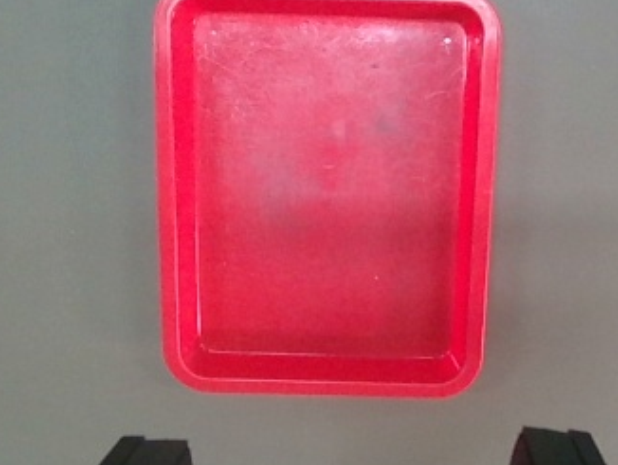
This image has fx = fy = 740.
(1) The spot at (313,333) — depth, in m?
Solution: 0.639 meters
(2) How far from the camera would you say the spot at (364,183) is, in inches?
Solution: 23.8 inches
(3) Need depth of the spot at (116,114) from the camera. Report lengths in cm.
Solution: 61.9 centimeters
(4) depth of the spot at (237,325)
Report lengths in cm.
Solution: 64.4 centimeters
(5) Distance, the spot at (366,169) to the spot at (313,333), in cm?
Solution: 14.9 centimeters
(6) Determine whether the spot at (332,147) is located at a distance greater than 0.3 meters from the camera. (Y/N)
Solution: Y
